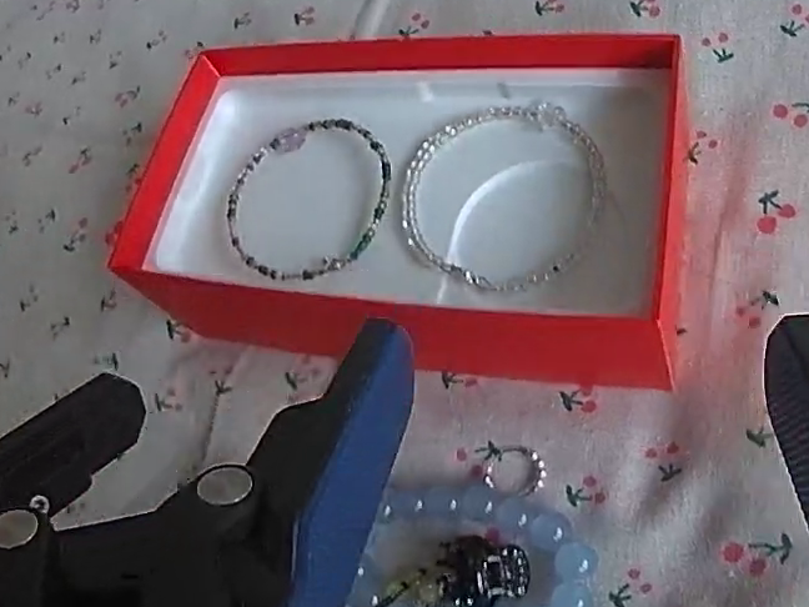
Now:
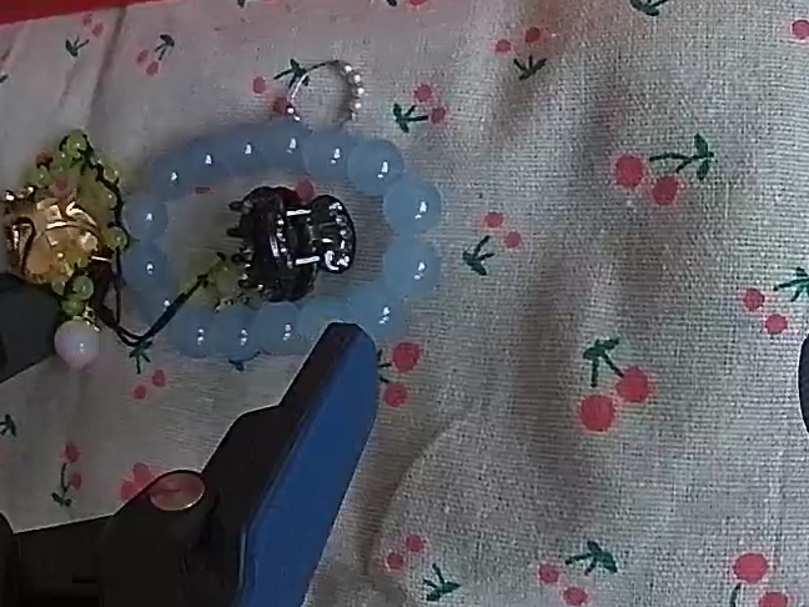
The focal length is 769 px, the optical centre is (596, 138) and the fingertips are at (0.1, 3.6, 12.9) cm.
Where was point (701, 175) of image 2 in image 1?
[782, 559]
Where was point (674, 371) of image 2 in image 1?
out of view
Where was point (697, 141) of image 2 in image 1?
[783, 537]
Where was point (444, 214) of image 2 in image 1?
[598, 567]
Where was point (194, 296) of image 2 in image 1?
[399, 599]
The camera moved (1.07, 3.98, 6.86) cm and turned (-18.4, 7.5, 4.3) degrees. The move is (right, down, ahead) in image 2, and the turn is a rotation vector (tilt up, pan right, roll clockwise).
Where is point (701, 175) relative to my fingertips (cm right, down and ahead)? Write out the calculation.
In image 1: (782, 559)
Lens distortion: too large to triangulate
Estimated depth ≈ 14.5 cm
Right of the camera = (x − centre x) × depth ÷ focal length = (701 − 596) × 14.5 ÷ 769 = 2.0 cm
Down from the camera = (y − centre y) × depth ÷ focal length = (175 − 138) × 14.5 ÷ 769 = 0.7 cm
From the fingertips = (right, down, depth) − fingertips = (2.0, 0.7, 14.5) − (0.1, 3.6, 12.9) = (1.9, -2.9, 1.6) cm
Between the fingers? no
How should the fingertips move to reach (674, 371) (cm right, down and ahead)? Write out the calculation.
In image 1: out of view, so can't triangulate
Estimated depth ≈ 13.6 cm
Right of the camera ≈ 1.4 cm
Down from the camera ≈ 4.3 cm
From the fingertips = (right, down, depth) − fingertips = (1.4, 4.3, 13.6) − (0.1, 3.6, 12.9) = (1.3, 0.7, 0.7) cm
Between the fingers? yes
